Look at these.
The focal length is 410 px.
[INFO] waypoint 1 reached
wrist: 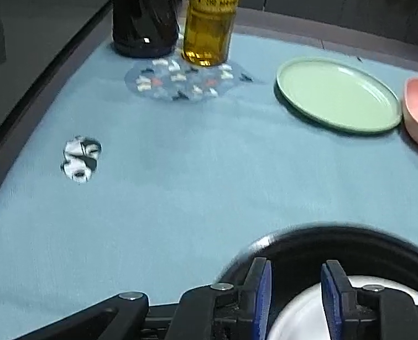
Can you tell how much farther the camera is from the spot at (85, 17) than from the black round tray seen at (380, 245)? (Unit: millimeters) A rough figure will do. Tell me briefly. By about 487 mm.
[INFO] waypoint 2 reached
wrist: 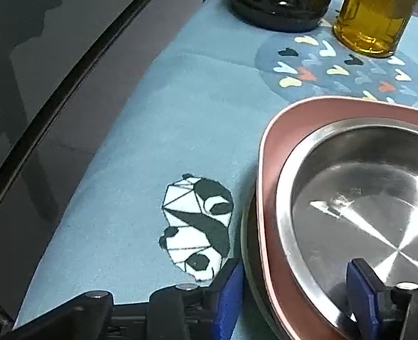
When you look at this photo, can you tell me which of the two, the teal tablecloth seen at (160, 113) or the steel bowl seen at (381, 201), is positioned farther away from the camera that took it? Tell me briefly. I think the teal tablecloth.
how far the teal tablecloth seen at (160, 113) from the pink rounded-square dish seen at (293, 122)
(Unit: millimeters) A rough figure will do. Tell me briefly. Close to 79 mm.
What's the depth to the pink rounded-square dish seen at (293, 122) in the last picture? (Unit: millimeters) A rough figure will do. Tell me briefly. 173 mm from the camera.
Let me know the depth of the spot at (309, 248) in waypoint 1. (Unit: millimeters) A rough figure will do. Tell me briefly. Roughly 225 mm from the viewpoint.
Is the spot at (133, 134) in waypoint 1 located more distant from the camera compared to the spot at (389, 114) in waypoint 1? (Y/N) N.
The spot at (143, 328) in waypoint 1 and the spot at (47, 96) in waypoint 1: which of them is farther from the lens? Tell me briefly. The spot at (47, 96) in waypoint 1 is the more distant one.
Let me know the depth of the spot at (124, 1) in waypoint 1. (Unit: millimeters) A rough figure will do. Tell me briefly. Close to 410 mm.
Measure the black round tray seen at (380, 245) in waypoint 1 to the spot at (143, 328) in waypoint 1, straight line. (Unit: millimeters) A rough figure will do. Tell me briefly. I'd say 176 mm.
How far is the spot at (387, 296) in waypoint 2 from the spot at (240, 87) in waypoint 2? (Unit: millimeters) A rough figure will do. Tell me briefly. It comes to 164 mm.
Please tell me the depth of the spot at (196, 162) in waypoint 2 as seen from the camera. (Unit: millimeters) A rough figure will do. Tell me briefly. It's about 202 mm away.
